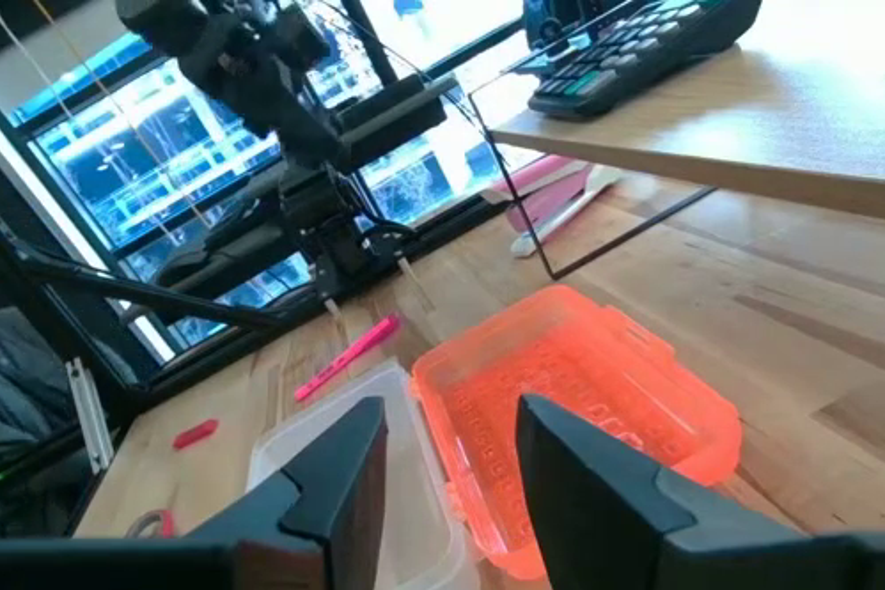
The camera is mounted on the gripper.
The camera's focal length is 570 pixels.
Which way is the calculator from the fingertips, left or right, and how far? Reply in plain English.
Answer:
It's 14.0 centimetres to the right.
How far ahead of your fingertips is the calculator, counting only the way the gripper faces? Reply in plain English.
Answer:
26.9 centimetres or so.
